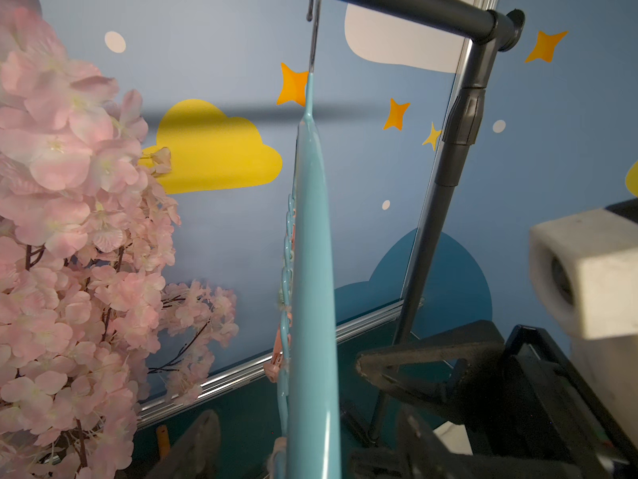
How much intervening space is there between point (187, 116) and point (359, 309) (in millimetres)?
663

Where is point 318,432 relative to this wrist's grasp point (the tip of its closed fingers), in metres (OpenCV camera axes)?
(0.004, -0.018, -0.034)

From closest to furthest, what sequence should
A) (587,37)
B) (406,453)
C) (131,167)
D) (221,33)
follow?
1. (406,453)
2. (131,167)
3. (221,33)
4. (587,37)

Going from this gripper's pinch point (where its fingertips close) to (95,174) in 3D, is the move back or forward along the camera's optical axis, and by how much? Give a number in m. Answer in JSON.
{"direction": "forward", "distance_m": 0.052}

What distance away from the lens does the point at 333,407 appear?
0.061 m

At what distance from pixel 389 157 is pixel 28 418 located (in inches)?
27.33

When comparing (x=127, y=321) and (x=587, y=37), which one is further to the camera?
(x=587, y=37)

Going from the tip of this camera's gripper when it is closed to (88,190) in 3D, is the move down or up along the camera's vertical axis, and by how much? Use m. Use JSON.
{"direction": "up", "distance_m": 0.083}

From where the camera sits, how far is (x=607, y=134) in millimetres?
502

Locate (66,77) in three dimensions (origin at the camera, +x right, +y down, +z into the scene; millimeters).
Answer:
(-121, -72, 129)

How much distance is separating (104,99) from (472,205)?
0.762 metres

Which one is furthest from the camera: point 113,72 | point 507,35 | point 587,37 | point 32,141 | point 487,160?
point 487,160

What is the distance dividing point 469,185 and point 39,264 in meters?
0.806

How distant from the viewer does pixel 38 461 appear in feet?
0.750

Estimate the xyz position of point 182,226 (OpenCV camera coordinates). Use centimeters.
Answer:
(-23.2, -1.9, 44.5)

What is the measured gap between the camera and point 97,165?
0.469 ft

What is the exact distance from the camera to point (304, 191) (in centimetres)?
9.2

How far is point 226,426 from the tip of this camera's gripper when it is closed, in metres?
0.032

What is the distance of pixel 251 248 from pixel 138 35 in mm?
334

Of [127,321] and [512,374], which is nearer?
[512,374]

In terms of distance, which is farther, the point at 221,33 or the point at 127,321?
the point at 221,33

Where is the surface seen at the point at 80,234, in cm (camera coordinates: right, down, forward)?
(-17.1, -0.3, 18.5)

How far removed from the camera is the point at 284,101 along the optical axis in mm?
470

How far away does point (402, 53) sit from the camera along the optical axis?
22.23 inches

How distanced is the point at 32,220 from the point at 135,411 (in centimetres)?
25.8

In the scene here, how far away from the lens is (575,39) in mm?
519

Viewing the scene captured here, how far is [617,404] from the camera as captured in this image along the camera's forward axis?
0.105 metres
